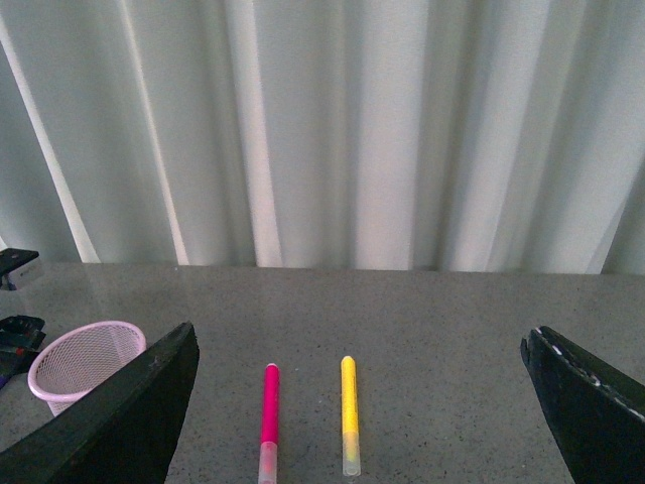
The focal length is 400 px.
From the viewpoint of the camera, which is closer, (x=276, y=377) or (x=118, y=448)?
(x=118, y=448)

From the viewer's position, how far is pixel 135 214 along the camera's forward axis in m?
0.671

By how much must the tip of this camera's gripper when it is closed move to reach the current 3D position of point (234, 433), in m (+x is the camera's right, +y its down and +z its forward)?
(-0.094, 0.159, 0.289)

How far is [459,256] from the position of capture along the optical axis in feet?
2.176

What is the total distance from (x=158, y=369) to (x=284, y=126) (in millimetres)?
496

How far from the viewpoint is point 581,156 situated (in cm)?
57.3

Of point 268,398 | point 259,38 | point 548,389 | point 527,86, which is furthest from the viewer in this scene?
point 527,86

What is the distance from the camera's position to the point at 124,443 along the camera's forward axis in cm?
7.0

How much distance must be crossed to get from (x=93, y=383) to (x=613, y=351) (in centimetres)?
58.5

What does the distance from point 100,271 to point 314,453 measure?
0.476 metres

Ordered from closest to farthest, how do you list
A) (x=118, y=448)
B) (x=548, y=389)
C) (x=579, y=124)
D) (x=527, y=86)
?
(x=118, y=448) → (x=548, y=389) → (x=527, y=86) → (x=579, y=124)

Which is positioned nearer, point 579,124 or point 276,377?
point 276,377

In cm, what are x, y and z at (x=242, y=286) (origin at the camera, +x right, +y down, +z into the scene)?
(-12.3, 6.1, 61.3)

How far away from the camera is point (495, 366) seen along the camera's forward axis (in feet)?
1.535

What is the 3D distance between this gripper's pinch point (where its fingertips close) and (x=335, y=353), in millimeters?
401

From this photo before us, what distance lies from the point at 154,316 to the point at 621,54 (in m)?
0.696

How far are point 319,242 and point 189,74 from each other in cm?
31.3

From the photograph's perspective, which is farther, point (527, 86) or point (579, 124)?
point (579, 124)

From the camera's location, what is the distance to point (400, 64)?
0.498m

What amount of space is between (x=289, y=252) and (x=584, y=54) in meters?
0.490

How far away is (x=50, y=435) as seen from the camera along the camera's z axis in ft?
0.207

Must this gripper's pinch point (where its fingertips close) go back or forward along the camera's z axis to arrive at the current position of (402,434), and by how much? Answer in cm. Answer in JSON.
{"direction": "forward", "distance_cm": 28.9}

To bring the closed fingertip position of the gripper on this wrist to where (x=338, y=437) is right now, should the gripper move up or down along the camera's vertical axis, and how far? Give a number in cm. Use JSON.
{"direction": "down", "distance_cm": 16.1}

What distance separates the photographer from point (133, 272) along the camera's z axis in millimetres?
646

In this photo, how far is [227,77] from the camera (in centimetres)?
55.3

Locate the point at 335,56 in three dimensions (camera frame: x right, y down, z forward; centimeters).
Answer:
(1.6, -24.8, 52.2)

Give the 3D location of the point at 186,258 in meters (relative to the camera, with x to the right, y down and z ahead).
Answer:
(-0.223, 0.019, 0.658)
